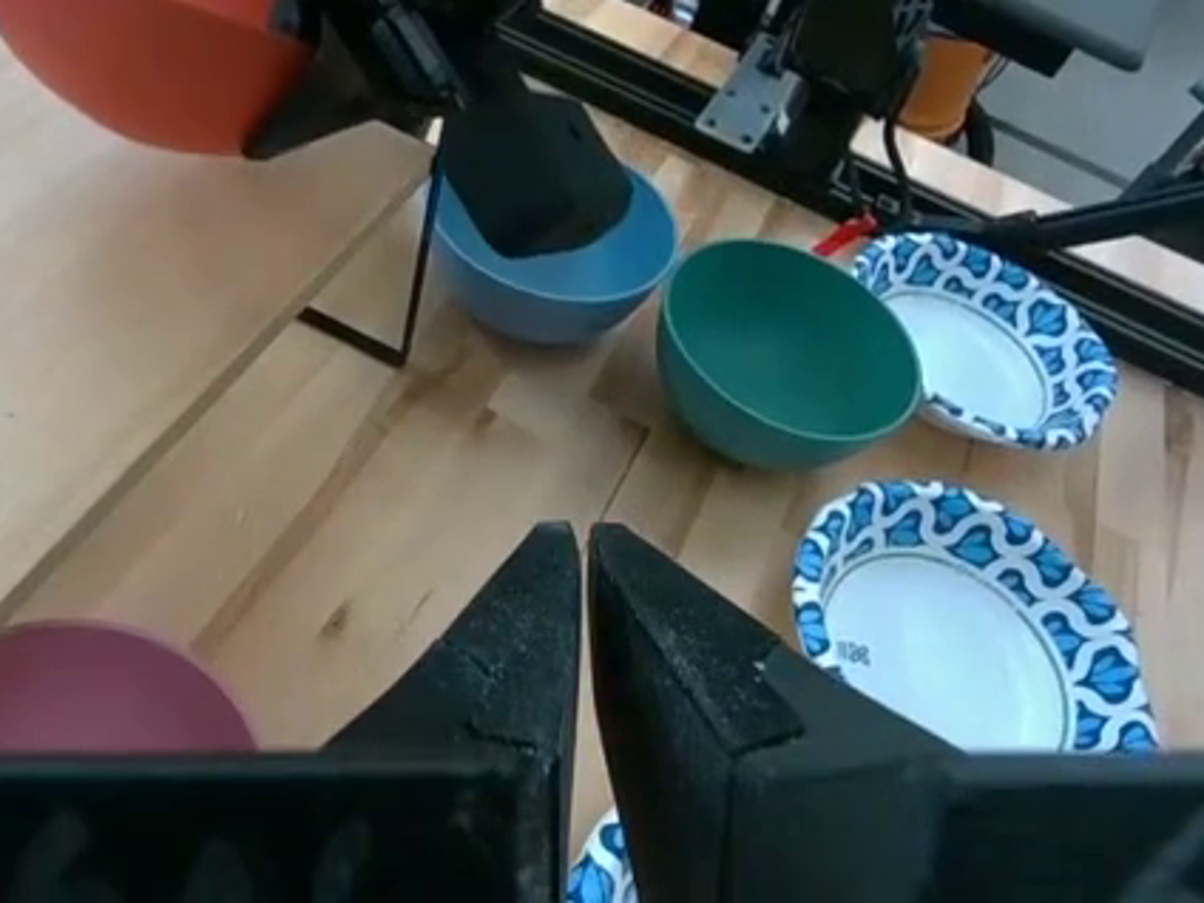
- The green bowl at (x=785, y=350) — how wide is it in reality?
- 14.8cm
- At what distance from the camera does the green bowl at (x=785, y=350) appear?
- Its depth is about 55.6cm.
